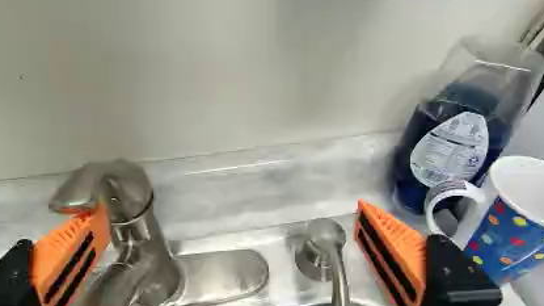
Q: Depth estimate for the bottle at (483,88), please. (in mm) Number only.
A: 281
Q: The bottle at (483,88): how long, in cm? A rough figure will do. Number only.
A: 21
